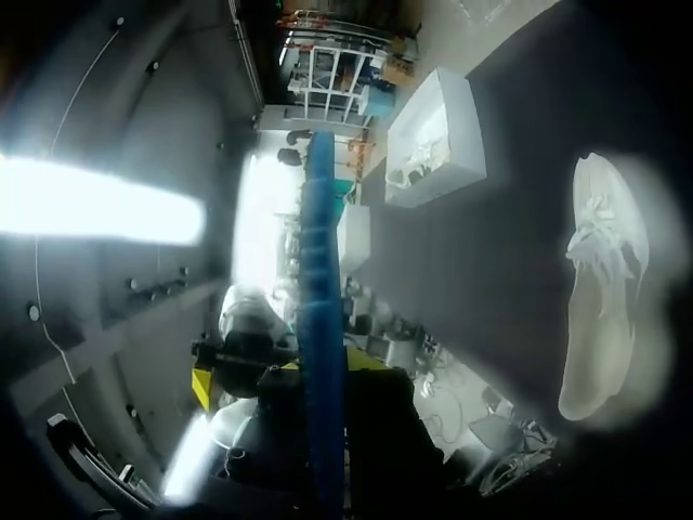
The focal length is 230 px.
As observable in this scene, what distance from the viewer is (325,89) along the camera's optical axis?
326.7cm

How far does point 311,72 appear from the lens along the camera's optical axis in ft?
8.809

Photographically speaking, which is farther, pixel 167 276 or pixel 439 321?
pixel 167 276

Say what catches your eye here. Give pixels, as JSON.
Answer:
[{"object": "shoe", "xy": [601, 294]}, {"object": "insole", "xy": [599, 347]}]

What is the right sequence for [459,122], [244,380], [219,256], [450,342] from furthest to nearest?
[219,256] > [450,342] > [459,122] > [244,380]

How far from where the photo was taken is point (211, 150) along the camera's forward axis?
10.686 feet

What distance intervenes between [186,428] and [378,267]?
449.7 cm

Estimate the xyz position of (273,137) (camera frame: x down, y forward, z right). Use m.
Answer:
(-2.841, 4.467, -1.475)

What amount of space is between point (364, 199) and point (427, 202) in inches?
33.01

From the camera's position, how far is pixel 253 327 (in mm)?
299

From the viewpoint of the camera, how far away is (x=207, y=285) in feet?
12.658

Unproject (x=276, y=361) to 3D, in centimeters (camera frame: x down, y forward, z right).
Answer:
(12.9, 27.2, -8.1)

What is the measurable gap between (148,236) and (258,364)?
3.036m

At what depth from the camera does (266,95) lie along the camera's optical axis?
4174 millimetres

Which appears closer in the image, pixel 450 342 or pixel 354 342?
pixel 450 342

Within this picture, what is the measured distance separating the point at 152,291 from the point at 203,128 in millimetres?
2630

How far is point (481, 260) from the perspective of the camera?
395 millimetres

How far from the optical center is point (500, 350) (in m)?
0.309
